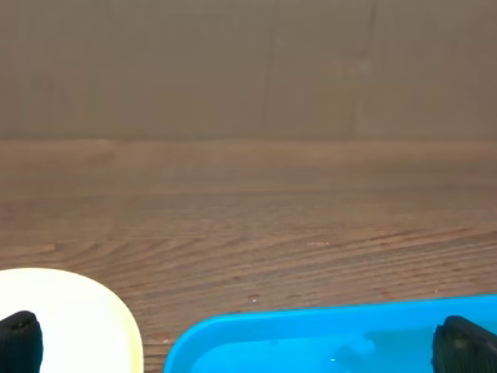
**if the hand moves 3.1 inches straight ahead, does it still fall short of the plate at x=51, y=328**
Yes

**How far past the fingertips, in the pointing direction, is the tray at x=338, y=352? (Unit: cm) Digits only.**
14.1

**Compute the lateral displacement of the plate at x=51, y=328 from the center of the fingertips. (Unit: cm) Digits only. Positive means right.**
-12.9

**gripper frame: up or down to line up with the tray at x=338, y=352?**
down

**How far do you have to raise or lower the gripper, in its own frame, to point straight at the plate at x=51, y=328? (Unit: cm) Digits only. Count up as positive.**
-13.7

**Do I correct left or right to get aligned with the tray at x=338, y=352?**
right

